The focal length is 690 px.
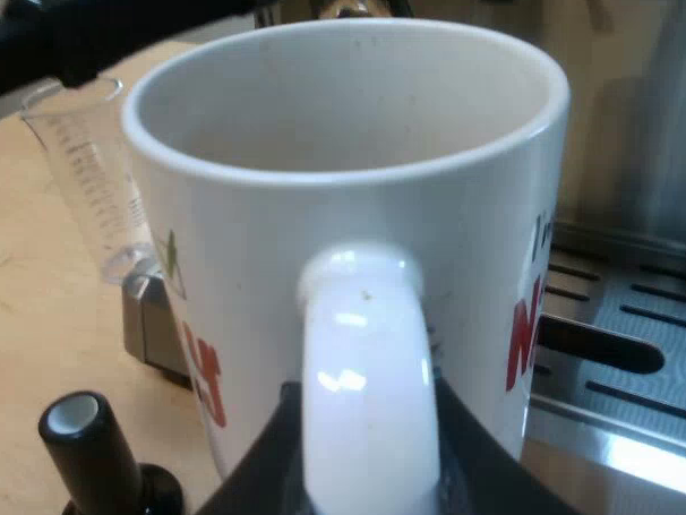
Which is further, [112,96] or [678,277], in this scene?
[112,96]

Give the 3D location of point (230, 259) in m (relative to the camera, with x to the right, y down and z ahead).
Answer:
(-0.019, 0.000, 0.118)

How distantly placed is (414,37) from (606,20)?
0.144 meters

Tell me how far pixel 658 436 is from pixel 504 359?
11.6cm

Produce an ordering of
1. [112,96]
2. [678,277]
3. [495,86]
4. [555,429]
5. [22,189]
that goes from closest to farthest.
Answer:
[495,86]
[555,429]
[678,277]
[112,96]
[22,189]

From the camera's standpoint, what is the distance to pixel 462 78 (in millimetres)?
165

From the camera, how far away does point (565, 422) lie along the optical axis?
0.793ft

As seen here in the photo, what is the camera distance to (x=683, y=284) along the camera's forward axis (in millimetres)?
291

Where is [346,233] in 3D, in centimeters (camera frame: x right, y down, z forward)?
(0.1, -0.4, 11.1)

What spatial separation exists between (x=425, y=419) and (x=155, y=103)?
0.094 m

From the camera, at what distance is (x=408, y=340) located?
9.3 cm

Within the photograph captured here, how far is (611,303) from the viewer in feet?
0.936

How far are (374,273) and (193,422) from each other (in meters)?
0.246

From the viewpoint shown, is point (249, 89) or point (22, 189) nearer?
point (249, 89)

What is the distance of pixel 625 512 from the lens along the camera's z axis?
22.8 centimetres

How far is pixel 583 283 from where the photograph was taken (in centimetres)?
29.8

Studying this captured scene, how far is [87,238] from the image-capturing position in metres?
0.411
